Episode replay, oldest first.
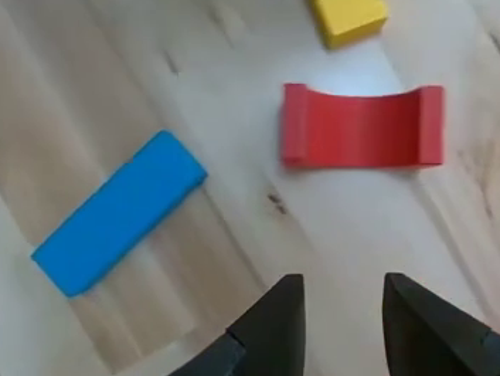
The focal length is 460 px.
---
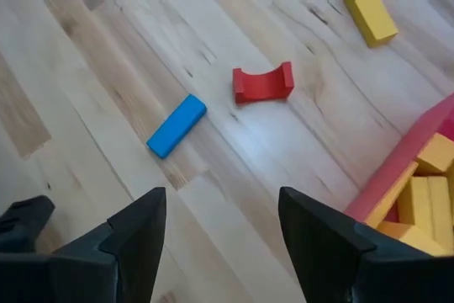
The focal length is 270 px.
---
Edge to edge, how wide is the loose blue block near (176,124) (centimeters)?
2.7

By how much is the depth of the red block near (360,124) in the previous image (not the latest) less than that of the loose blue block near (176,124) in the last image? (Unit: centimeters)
11.2

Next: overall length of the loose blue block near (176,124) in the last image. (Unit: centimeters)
7.6

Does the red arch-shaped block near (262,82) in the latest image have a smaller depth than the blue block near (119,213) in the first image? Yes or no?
no

